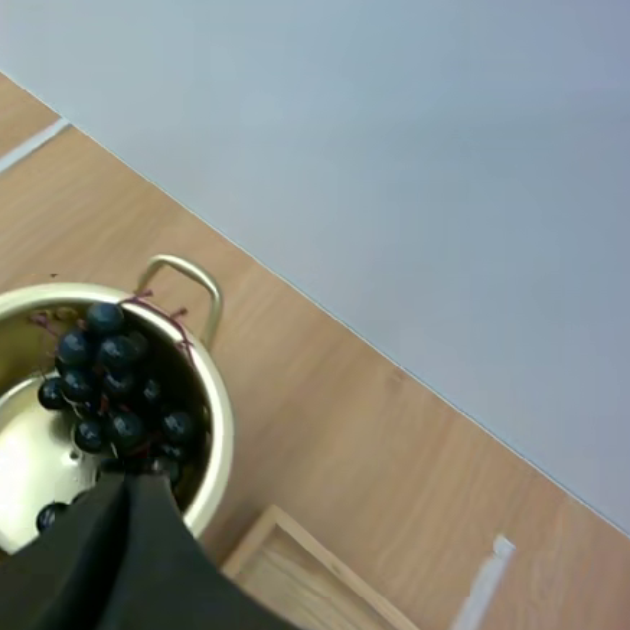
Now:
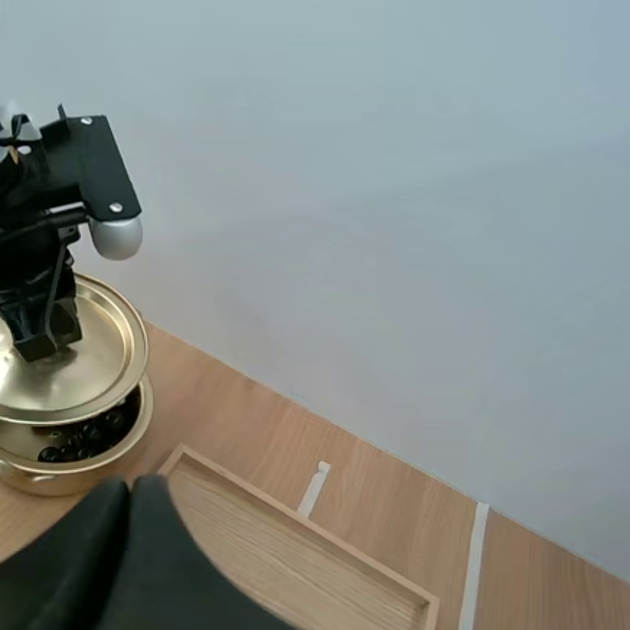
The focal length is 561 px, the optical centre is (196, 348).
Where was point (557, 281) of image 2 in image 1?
out of view
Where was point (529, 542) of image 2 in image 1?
out of view
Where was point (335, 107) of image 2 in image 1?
out of view
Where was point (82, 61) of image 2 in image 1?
out of view
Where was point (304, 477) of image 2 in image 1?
[469, 567]
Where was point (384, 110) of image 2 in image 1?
out of view
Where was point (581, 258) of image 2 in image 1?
out of view
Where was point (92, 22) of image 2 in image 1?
out of view
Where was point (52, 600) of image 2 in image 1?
on the gripper
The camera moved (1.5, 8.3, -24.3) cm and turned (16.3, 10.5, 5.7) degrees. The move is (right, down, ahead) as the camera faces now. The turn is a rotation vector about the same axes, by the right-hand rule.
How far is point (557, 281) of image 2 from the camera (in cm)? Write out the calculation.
Match in image 1: out of view, so can't triangulate
Depth by eye ≈ 43.2 cm
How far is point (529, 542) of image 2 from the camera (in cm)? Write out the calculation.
Match in image 1: out of view, so can't triangulate
Depth by eye ≈ 55.7 cm
